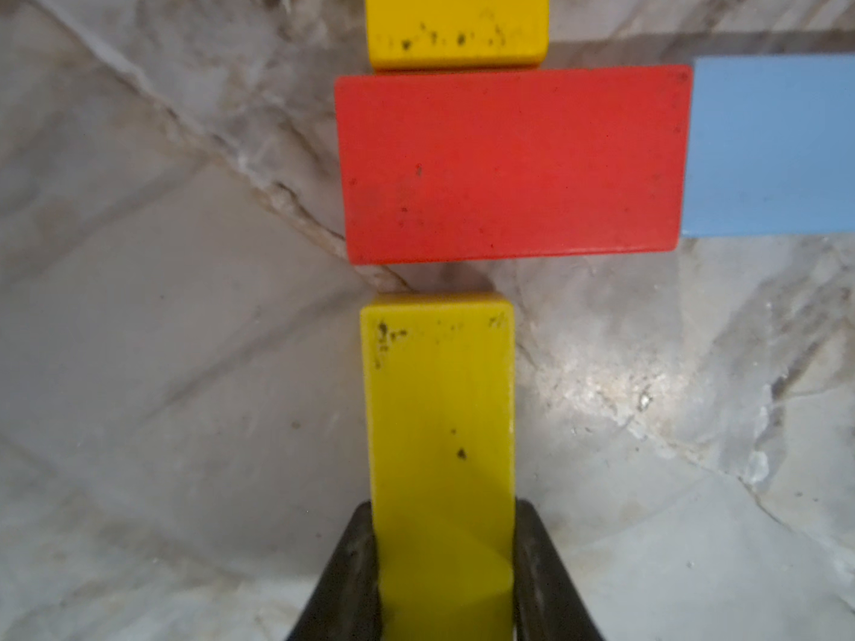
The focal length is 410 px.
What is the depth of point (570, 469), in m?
0.099
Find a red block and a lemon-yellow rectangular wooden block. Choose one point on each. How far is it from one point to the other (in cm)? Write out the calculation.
Red block: at (491, 165), depth ≈ 6.9 cm
Lemon-yellow rectangular wooden block: at (435, 343), depth ≈ 7.4 cm
Offset in the image plane ≈ 3.0 cm
Depth offset = 7.4 − 6.9 = 0.5 cm
Total distance = √(offset in the image plane² + depth offset²) = √(3.0² + 0.5²) = 3.0 cm
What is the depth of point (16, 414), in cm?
8.9
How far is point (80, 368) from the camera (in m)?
0.088
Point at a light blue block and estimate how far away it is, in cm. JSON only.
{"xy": [853, 142], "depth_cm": 7.2}
